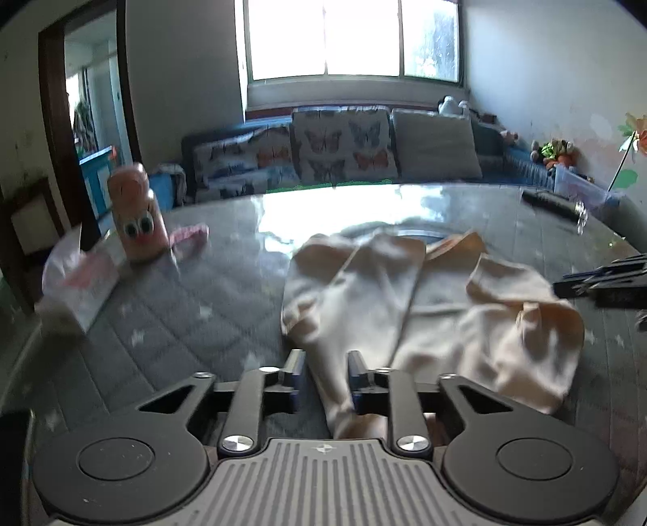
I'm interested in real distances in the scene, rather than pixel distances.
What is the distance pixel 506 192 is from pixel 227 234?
0.658 m

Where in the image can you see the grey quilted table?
(182, 324)

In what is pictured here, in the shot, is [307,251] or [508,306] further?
[307,251]

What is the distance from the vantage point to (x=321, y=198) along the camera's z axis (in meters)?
0.586

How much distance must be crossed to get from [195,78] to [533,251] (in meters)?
2.067

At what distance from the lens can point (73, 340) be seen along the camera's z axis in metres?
0.283

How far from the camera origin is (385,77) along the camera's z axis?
7.346 ft

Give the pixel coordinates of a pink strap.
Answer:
(188,237)

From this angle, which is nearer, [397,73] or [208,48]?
[208,48]

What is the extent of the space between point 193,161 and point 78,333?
162.9cm

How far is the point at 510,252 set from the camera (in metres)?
0.411

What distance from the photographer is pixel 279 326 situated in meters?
0.305

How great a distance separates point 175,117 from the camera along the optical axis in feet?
5.267

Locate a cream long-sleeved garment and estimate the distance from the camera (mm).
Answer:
[437, 300], 328 mm

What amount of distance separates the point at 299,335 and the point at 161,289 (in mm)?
222

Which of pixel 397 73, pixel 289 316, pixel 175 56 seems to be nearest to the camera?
pixel 289 316

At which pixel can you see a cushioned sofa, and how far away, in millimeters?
[344, 146], 1676 millimeters

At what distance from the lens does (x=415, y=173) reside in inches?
70.03

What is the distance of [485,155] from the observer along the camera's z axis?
1.848 m

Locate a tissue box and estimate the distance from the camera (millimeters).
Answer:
(77, 283), 288 millimeters

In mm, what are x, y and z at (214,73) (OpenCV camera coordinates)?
(-732, -1377, 1499)

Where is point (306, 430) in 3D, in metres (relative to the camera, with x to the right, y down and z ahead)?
(-0.016, 0.111, 0.212)
